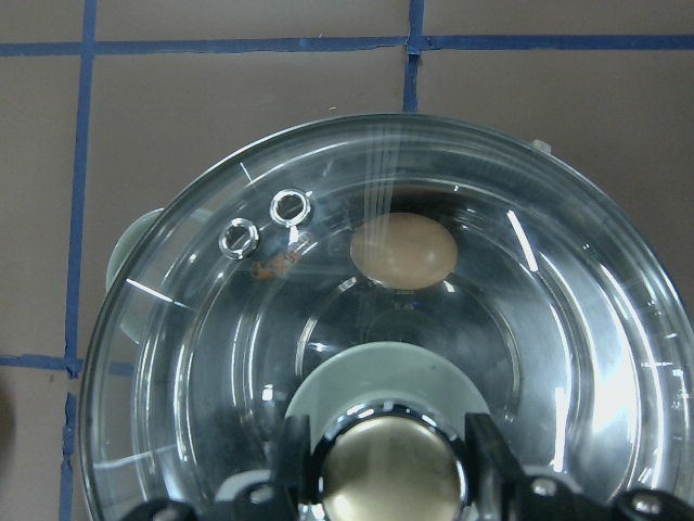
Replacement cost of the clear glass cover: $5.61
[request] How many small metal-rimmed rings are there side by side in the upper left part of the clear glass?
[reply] There are two small metal-rimmed rings.
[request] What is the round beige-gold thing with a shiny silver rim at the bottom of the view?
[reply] A knob
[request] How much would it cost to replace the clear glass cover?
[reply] $5.61
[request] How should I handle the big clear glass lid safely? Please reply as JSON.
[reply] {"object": "glass lid", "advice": ["keep a firm grip while lifting", "set it down gently", "avoid knocking it against hard surfaces"]}
[request] Out of pixel (382, 15) and the beige-gold knob at (389, 472), which one is the farther away?
[reply] Pixel (382, 15).
